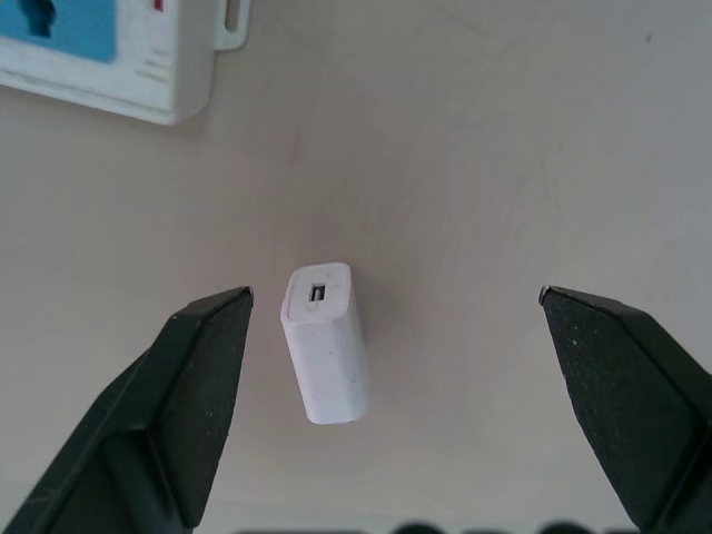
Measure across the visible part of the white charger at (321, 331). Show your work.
Real size ≈ 5.5 cm
Edge pixels: (310, 266), (338, 422)
Apparent size = √((338 - 310)² + (422 - 266)²) = 158 px
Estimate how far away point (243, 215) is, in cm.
15.3
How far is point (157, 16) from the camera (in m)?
0.10
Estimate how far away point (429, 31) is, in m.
0.12
